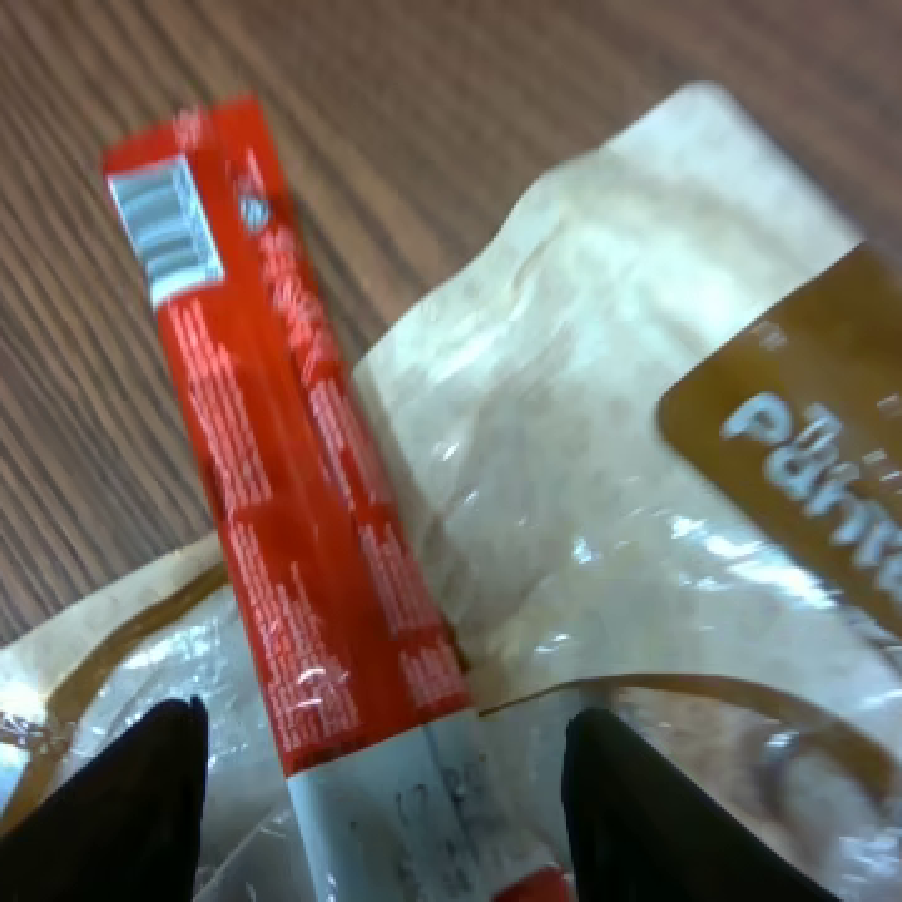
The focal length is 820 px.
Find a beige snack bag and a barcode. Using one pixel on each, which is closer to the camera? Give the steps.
Beige snack bag: pixel (780, 539), depth ≈ 11.8 cm
Barcode: pixel (161, 216), depth ≈ 15.0 cm
Depths: 11.8 < 15.0
Closer to the camera: beige snack bag
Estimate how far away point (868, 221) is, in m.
0.149
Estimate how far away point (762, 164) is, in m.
0.151
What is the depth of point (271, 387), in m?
0.132
